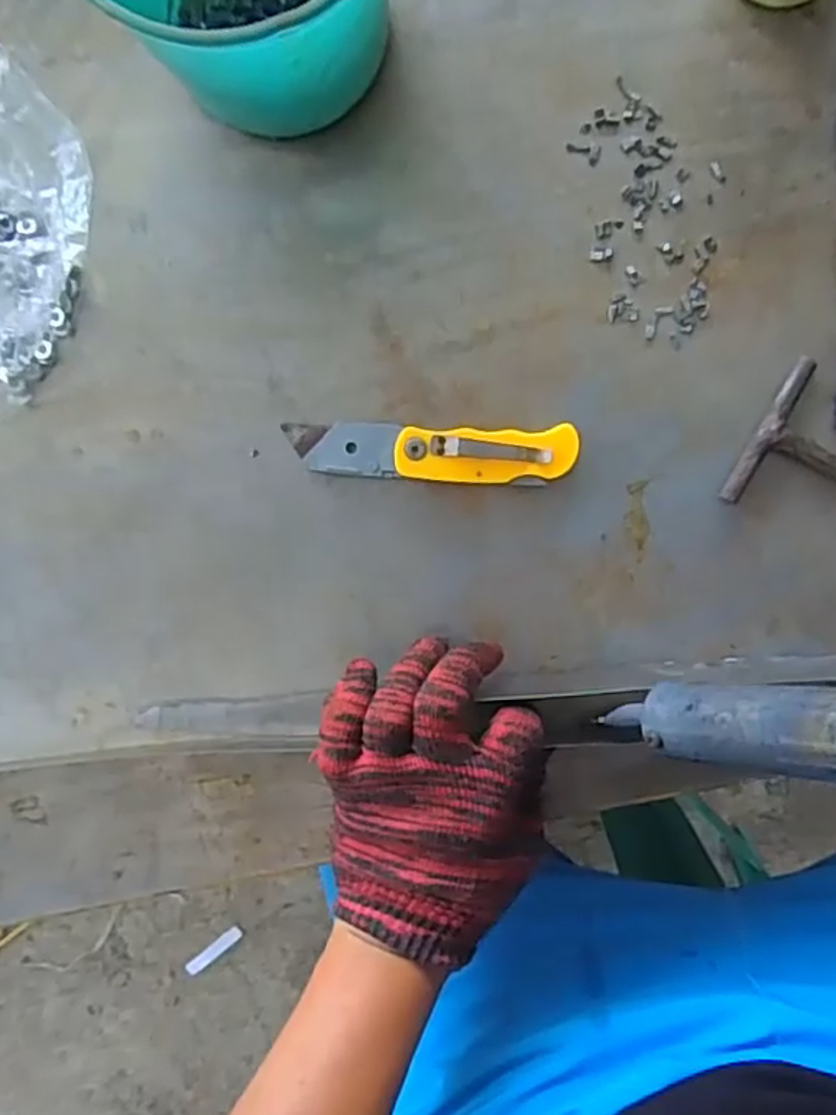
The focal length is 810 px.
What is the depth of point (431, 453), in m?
0.395
